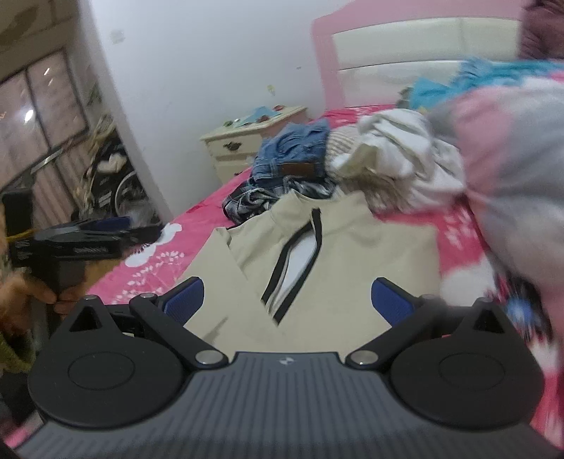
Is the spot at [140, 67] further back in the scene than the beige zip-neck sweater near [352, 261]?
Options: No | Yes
Yes
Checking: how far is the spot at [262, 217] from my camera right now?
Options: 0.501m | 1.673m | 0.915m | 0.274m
0.501m
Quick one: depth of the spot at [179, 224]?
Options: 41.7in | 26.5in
26.5in
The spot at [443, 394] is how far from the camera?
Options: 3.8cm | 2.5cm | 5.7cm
3.8cm
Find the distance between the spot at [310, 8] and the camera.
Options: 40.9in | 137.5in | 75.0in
40.9in
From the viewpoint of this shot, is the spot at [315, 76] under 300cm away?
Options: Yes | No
Yes
